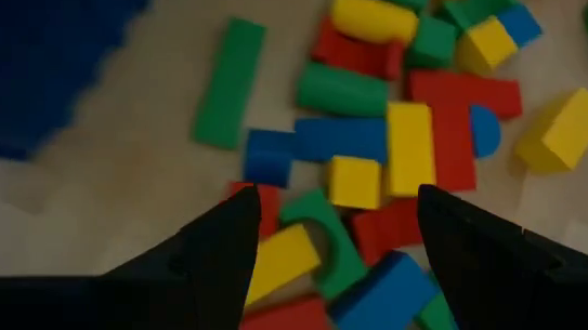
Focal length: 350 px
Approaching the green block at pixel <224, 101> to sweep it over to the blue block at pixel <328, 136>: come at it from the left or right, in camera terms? left
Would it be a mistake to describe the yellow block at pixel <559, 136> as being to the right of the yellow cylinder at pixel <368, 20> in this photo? no
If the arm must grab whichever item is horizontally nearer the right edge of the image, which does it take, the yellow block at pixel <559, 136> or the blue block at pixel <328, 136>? the yellow block
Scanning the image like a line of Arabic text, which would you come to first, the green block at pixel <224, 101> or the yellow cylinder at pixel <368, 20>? the yellow cylinder
